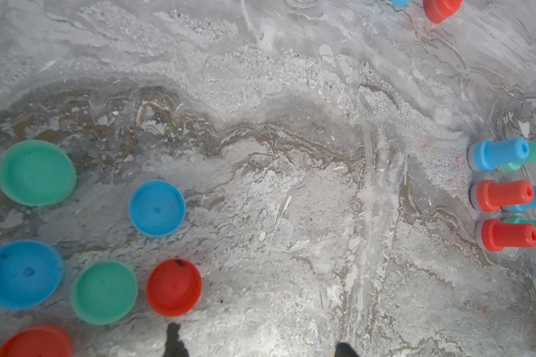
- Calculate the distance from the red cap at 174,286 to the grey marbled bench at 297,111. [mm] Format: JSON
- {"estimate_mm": 124}
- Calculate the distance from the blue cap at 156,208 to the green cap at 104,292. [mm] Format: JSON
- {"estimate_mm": 43}
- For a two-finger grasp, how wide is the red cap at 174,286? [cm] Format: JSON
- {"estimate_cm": 2.6}
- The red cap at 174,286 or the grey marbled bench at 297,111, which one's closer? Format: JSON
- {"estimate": "red cap"}
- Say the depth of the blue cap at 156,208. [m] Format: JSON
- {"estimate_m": 0.132}
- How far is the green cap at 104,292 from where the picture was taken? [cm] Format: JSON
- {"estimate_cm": 12.1}
